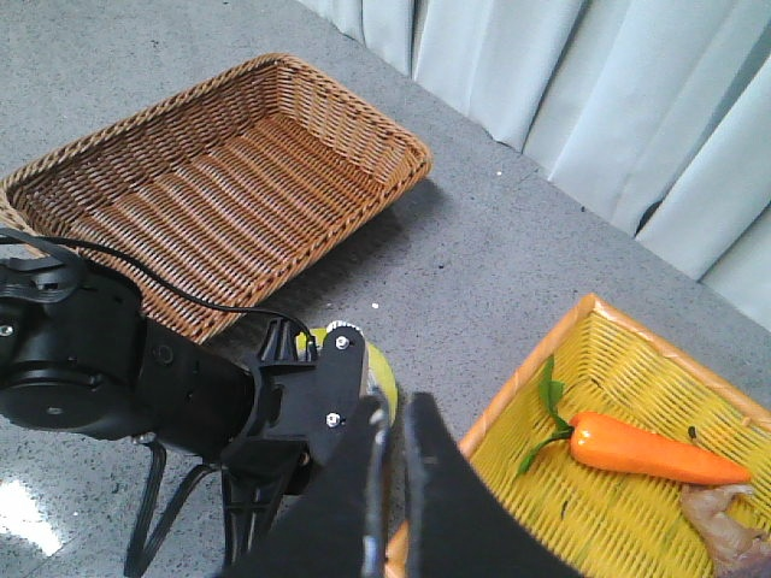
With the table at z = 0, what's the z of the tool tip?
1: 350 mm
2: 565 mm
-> 1
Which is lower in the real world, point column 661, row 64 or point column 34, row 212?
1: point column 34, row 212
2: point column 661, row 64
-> 1
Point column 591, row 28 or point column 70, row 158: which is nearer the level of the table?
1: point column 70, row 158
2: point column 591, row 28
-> 1
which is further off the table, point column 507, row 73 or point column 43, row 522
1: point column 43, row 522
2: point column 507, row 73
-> 2
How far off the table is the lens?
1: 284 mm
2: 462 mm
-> 2
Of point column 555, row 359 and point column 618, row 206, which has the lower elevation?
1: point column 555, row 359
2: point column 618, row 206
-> 2
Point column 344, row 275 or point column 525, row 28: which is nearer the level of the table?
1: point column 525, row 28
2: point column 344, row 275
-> 2
